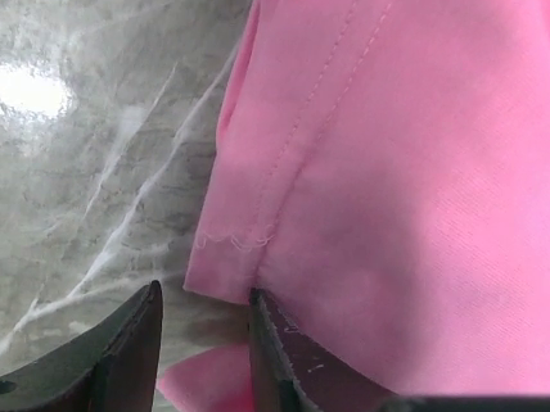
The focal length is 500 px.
Is the camera more than 9 centimeters away from the spot at x=246, y=50?
A. Yes
B. No
A
Camera distance of the spot at x=5, y=13?
A. 6.7 centimeters
B. 11.3 centimeters
B
How far into the scene is the spot at x=203, y=195, counting from the camera?
A. 6.7 centimeters
B. 14.6 centimeters
B
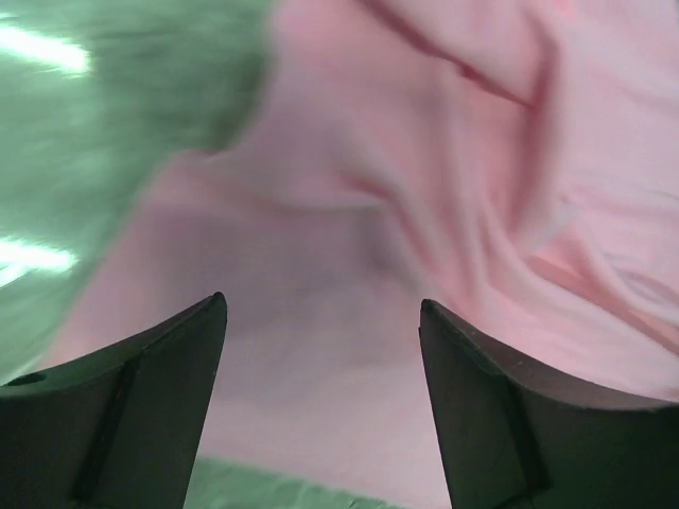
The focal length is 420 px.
Is the camera more than 32 centimeters away from the spot at x=300, y=85?
A. No
B. Yes
A
Camera distance of the spot at x=607, y=227?
A. 9.3 centimeters
B. 15.2 centimeters
C. 40.0 centimeters
D. 24.6 centimeters
D
How far into the scene is the spot at x=534, y=57, counting from the camera?
A. 10.3 centimeters
B. 18.4 centimeters
B
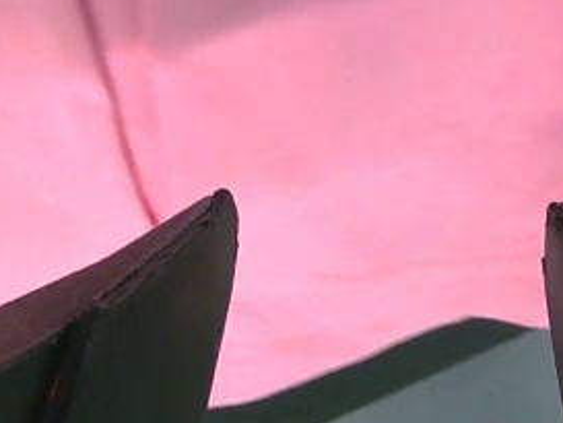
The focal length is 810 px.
Is the camera more than 20 centimeters away from the spot at x=495, y=391?
A. No
B. Yes
B
Camera distance of the spot at x=353, y=211?
A. 22.9 centimeters
B. 46.5 centimeters
A
How far into the scene is the spot at x=508, y=296, counting from the camera?
A. 96.1 centimeters
B. 51.0 centimeters
C. 27.1 centimeters
C
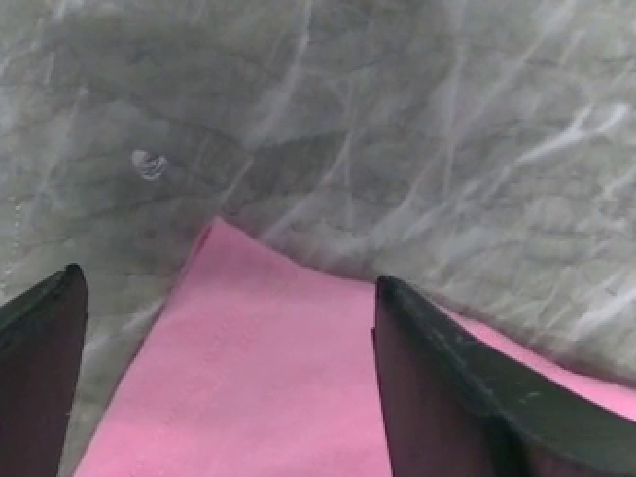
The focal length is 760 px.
Is the camera more than 6 centimeters away from the spot at x=24, y=123?
A. Yes
B. No
A
Camera distance of the spot at x=494, y=464?
A. 7.7 centimeters
B. 13.0 centimeters
C. 22.0 centimeters
D. 4.5 centimeters
A
How far into the scene is the spot at x=109, y=36, counting from the camera?
A. 23.0 centimeters
B. 14.1 centimeters
C. 37.3 centimeters
B
